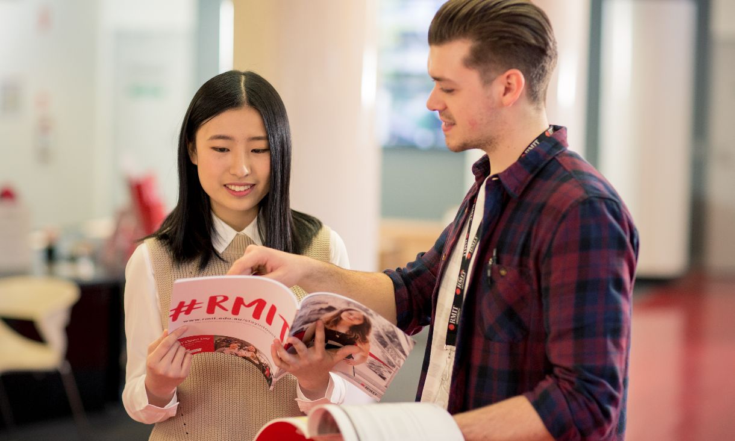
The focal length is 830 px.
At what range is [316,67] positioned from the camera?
280 cm

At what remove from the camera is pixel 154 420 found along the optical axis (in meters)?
1.57

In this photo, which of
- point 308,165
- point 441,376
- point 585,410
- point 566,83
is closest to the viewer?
point 585,410

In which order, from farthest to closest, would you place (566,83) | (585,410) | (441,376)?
(566,83) > (441,376) > (585,410)

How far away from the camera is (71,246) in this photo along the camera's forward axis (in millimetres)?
5246

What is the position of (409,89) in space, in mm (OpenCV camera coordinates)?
(512, -1580, 10047)

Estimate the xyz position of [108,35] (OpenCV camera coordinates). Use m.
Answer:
(-2.57, -1.84, 8.28)

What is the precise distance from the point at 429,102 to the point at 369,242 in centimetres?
171

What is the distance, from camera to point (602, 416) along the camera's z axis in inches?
47.0

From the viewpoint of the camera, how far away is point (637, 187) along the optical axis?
902 cm

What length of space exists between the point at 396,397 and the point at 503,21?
3776mm

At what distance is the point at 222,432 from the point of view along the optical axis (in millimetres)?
1621

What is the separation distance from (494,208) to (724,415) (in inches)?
155

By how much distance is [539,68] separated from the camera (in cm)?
135

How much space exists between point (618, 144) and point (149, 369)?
828 cm

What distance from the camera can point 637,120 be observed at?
8.91 m

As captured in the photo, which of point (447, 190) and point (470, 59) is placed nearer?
point (470, 59)

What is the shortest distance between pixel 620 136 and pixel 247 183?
26.4 ft

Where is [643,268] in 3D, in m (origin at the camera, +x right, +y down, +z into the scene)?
(3.06, 0.54, 9.24)

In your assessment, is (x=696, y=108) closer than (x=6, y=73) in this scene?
No

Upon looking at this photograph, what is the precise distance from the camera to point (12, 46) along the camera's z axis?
7.10 m

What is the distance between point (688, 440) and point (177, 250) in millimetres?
3498

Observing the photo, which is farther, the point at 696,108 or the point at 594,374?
the point at 696,108
